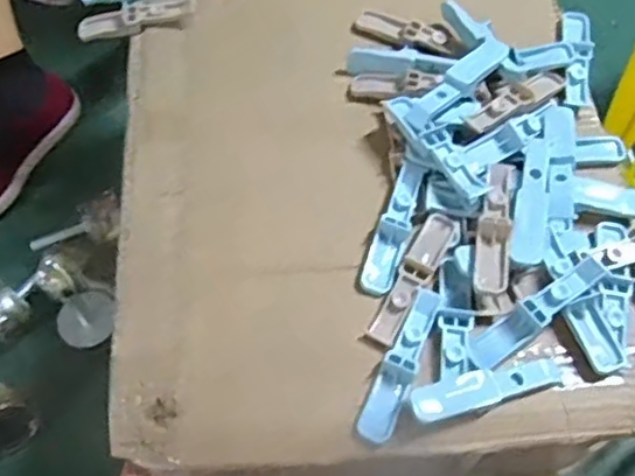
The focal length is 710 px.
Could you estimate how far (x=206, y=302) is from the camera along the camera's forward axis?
0.472 meters

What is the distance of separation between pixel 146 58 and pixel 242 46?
0.258 feet

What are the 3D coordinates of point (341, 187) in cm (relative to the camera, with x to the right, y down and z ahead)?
(1.7, -3.7, 52.2)

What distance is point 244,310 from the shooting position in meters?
0.473

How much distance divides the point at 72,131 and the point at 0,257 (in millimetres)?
187

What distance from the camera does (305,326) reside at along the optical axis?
18.44 inches

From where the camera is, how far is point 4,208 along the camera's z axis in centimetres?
86.3

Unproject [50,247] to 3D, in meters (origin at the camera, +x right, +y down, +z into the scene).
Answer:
(-0.289, 0.011, 0.775)

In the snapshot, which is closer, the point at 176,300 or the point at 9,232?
the point at 176,300

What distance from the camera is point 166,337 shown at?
0.455 metres

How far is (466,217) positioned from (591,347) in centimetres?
11.5

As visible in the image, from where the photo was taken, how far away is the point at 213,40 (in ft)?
1.948

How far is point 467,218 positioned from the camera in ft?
1.587

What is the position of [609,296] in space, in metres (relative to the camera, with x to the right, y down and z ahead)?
(0.187, 0.038, 0.456)

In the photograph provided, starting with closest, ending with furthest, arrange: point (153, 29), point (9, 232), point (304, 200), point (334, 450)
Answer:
point (334, 450) < point (304, 200) < point (153, 29) < point (9, 232)

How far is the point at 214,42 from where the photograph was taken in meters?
0.593

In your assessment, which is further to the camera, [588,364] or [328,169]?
[328,169]

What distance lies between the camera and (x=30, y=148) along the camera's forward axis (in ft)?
2.917

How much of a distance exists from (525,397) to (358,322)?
0.371ft

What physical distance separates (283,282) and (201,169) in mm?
110

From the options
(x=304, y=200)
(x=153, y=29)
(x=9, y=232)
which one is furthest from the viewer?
(x=9, y=232)

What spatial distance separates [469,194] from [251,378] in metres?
0.189

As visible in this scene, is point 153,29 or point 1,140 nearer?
point 153,29
